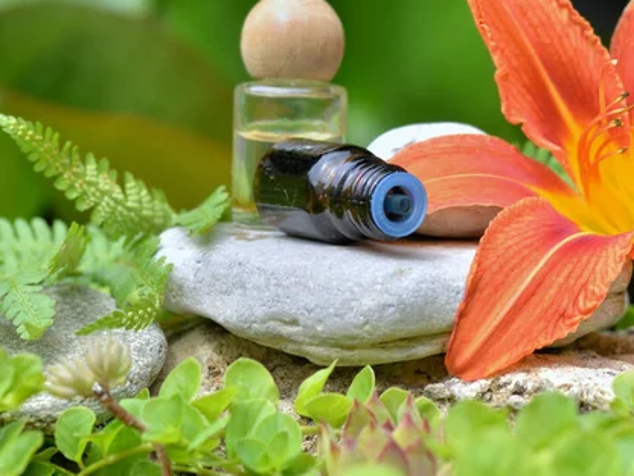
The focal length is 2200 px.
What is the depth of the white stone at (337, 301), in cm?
52.8
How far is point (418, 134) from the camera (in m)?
0.573
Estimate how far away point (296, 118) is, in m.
0.571
